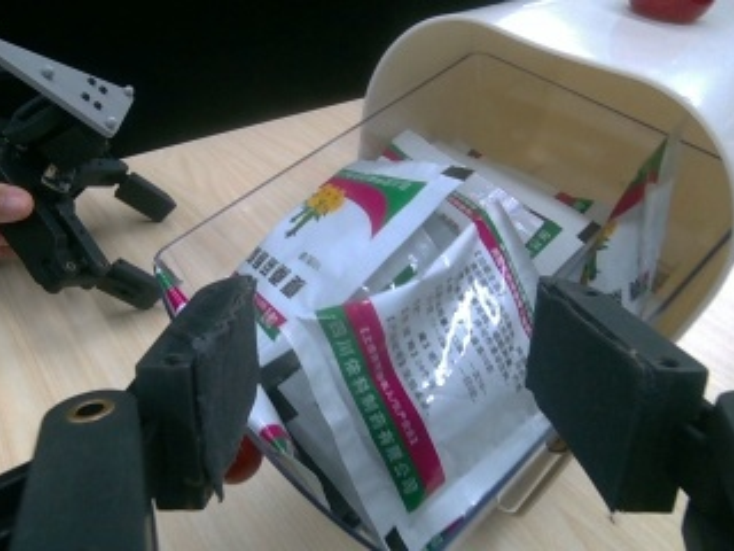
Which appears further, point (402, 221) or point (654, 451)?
point (402, 221)

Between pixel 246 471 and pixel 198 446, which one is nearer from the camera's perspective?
pixel 198 446

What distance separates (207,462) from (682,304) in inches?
5.07

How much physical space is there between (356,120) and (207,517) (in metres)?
0.431

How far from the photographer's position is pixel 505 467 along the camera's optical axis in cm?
14.5

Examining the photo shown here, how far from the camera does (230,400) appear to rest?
0.264 feet

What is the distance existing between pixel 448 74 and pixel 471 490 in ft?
0.516

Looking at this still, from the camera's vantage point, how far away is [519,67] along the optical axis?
0.669 ft

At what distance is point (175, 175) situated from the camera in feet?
1.412

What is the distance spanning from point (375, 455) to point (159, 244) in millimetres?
295

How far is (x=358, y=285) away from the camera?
0.135 meters

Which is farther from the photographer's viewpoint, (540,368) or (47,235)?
(47,235)

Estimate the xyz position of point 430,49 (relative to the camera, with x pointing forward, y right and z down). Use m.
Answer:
(0.185, 0.023, -0.084)

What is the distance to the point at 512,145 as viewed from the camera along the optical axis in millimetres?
229

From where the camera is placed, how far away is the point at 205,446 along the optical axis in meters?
0.070

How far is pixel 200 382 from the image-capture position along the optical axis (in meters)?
0.069

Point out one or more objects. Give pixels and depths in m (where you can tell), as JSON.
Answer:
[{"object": "small red ball", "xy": [244, 458]}, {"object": "box", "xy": [572, 79], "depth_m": 0.193}]

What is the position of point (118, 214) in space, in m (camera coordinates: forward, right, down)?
(0.383, -0.195, -0.048)
